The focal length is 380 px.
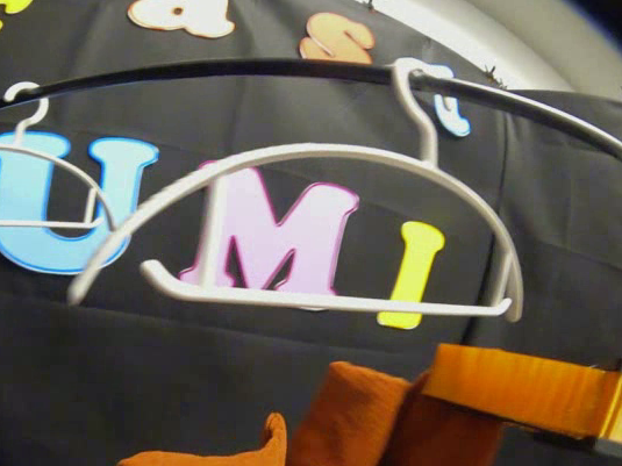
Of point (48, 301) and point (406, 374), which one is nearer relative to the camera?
point (48, 301)

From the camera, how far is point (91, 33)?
60.8 cm

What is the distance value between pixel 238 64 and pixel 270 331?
0.605 metres

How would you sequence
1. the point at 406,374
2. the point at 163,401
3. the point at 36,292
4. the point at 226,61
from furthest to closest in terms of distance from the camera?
the point at 406,374
the point at 163,401
the point at 36,292
the point at 226,61

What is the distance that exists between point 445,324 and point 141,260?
2.748 feet

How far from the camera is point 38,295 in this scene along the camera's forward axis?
1.790 ft

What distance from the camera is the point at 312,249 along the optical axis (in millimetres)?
796

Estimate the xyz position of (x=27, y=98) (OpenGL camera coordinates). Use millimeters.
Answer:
(-275, 189, -295)

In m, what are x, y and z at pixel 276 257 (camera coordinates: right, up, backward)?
(-0.072, -0.057, -0.760)

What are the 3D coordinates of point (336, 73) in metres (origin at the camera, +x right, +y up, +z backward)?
(0.030, 0.130, -0.251)

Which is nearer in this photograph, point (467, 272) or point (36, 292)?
point (36, 292)

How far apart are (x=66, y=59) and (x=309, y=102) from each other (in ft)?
1.760

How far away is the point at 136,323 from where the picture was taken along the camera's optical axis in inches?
24.74

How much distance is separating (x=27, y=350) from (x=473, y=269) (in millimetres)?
1179

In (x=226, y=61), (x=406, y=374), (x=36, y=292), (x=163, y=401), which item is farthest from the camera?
(x=406, y=374)

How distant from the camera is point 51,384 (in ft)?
1.800

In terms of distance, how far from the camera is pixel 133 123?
2.177 feet

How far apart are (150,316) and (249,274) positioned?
219mm

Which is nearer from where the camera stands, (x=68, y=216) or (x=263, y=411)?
(x=68, y=216)

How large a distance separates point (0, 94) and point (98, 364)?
685 mm

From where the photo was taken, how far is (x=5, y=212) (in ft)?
1.768

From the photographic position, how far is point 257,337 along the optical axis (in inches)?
28.46

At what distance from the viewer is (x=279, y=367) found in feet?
2.449
